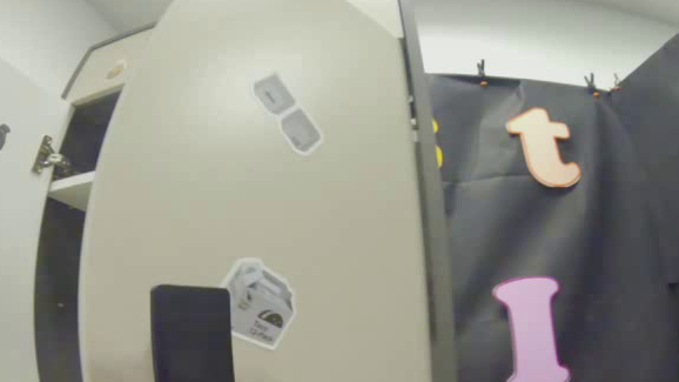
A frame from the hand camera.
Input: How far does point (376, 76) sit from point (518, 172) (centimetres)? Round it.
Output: 69 centimetres.
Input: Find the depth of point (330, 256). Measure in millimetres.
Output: 260 millimetres.
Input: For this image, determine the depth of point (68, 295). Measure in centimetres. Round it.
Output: 43 centimetres.
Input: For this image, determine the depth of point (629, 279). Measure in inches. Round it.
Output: 28 inches.
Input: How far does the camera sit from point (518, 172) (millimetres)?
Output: 895 millimetres.
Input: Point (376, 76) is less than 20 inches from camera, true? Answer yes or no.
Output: Yes.
